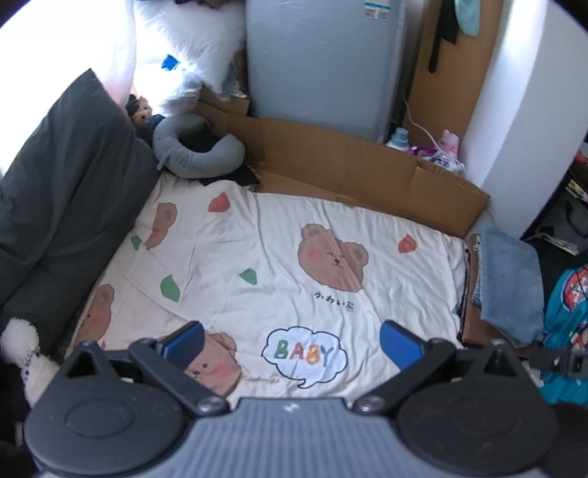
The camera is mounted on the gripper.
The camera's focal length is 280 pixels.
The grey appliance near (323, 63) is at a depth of 57 cm.
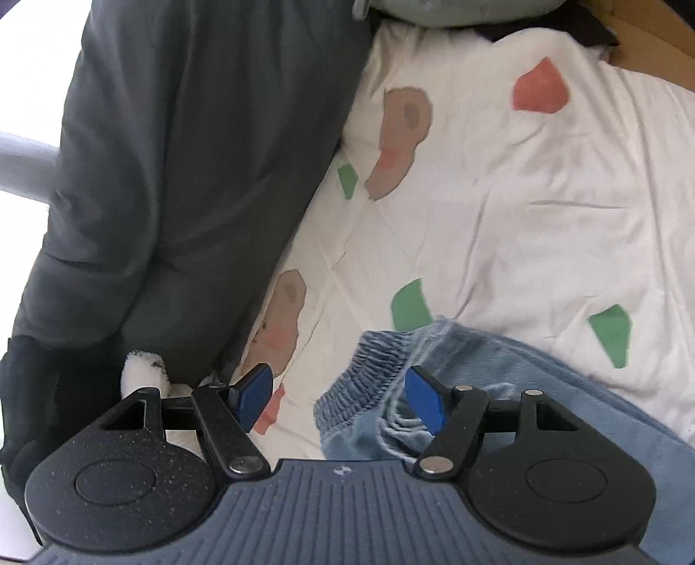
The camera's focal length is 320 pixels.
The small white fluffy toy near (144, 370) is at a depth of 43 cm.
